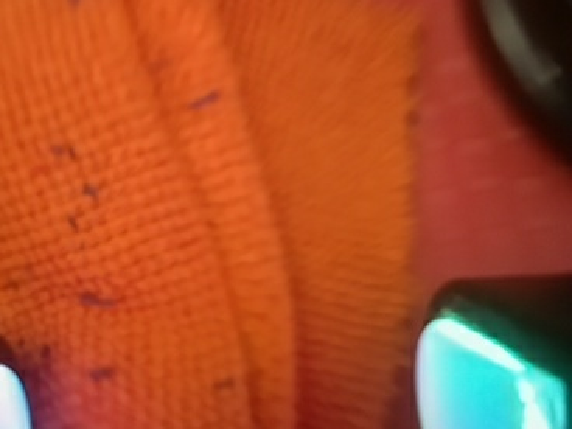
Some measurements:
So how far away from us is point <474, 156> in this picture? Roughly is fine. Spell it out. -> ten centimetres
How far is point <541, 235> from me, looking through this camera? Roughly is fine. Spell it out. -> ten centimetres
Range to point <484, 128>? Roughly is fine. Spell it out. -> ten centimetres
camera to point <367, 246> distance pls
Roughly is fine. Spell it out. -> ten centimetres
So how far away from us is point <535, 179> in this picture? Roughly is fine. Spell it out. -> ten centimetres
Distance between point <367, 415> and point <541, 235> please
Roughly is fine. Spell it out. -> five centimetres
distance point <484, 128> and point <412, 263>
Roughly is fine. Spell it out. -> three centimetres
